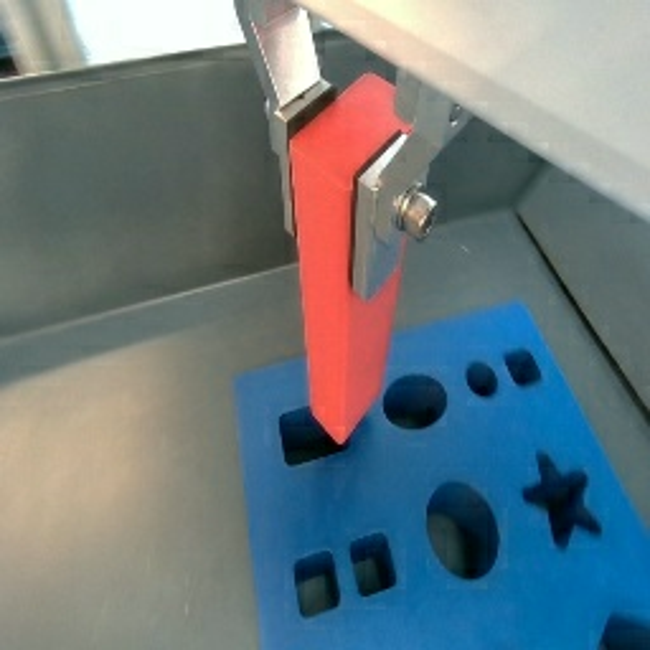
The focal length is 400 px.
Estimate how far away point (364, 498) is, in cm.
24.2
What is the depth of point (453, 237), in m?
0.418
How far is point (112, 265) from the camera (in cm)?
34.5
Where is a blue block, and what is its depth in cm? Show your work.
Location: (478, 435)
Endpoints: (249, 510), (612, 473)
Size in the image = sqrt((612 - 249)^2 + (510 - 473)^2) = 365 px
Actual size: about 23.1 cm
Depth = focal length * actual size / size in the image = 400 * 23.1 / 365 = 25.3 cm
